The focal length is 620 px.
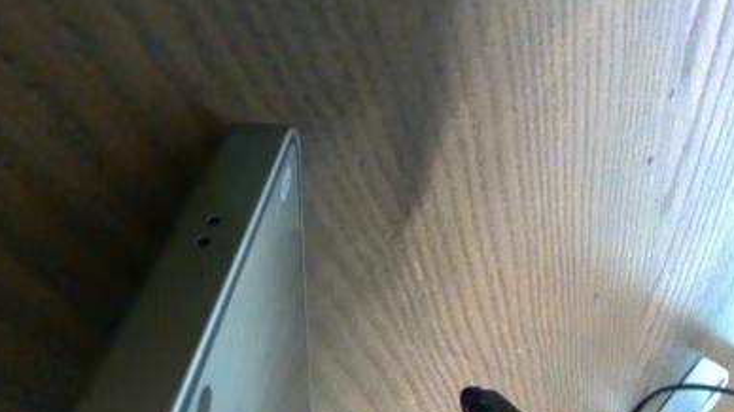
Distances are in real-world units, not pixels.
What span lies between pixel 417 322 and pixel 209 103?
8.8cm

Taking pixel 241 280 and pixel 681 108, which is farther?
pixel 681 108

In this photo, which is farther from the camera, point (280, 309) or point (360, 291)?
point (360, 291)

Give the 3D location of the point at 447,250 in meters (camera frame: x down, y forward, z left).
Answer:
(0.010, 0.138, -0.018)

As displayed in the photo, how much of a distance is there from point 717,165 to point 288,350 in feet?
0.833

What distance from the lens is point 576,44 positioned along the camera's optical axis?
133 millimetres

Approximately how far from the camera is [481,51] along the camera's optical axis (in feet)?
0.359

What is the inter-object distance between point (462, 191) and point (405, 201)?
18mm

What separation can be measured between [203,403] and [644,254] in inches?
9.92

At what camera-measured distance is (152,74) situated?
0.067 metres

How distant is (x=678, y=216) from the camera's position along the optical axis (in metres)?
0.283

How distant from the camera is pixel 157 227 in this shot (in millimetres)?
78

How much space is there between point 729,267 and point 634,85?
383 mm

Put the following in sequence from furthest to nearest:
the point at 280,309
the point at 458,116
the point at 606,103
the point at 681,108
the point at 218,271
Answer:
the point at 681,108 → the point at 606,103 → the point at 458,116 → the point at 280,309 → the point at 218,271

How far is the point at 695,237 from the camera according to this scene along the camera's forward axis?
334 mm

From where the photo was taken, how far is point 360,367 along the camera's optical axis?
138mm

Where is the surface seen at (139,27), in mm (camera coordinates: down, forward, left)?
(-19, 63, 24)

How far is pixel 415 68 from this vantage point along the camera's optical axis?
99mm

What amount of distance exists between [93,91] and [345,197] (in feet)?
0.158

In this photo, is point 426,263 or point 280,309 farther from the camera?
point 426,263

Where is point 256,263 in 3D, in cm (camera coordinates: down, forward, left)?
(0.7, 7.1, 1.3)

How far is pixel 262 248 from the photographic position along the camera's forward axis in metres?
0.072

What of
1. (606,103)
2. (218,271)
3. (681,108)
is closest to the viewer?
(218,271)
